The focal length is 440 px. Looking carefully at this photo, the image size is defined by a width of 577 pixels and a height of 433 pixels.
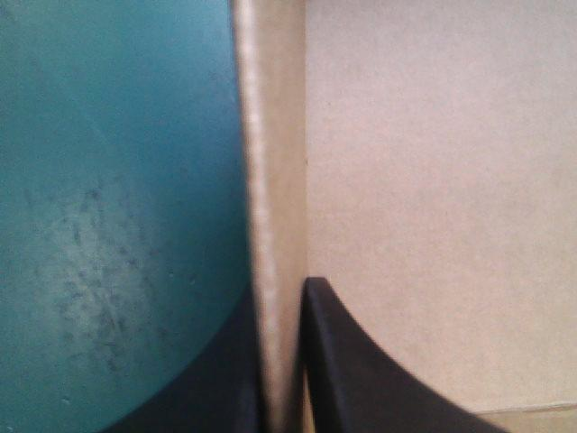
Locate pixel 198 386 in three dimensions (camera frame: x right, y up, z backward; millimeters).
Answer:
(-14, -30, -71)

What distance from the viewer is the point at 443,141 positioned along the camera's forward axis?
16.4 cm

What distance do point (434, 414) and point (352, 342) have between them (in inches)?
0.94

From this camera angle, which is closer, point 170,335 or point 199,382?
point 199,382

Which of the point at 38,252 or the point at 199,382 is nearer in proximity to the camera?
the point at 199,382

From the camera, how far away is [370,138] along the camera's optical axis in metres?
0.165

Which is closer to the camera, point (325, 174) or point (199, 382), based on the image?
point (199, 382)

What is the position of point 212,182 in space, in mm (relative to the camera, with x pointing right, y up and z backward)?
(-30, 5, -182)

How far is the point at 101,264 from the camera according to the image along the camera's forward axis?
18.7cm

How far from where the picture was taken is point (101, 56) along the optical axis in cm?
17.7

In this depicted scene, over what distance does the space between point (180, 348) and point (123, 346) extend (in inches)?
0.97

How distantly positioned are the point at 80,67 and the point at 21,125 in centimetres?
3.4

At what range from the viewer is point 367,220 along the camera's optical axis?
16.8 centimetres

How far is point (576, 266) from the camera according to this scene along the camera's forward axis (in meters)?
0.170

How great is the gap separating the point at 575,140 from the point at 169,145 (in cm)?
15.3

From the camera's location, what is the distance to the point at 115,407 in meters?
0.194

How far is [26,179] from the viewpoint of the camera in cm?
18.3
